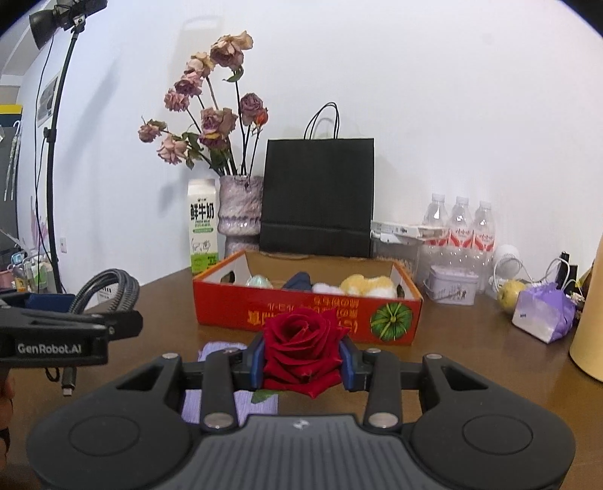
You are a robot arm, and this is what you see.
spatial distance the spot at pixel [325, 393] to the spot at pixel [453, 114] (millimetres) = 678
the spot at pixel [163, 73]–the spot at pixel [340, 74] distance (millimetres) = 660
farther from viewpoint the spot at pixel [120, 191] vs the spot at pixel [163, 73] = spot at pixel [120, 191]
camera-to-spot at pixel [453, 114] distance (millimetres) = 537
measured depth of the spot at pixel [355, 299] (millimetres) = 356
estimated depth of the spot at pixel [325, 393] (millimetres) = 270
farther of the spot at pixel [352, 303] and the spot at pixel [340, 74] = spot at pixel [340, 74]
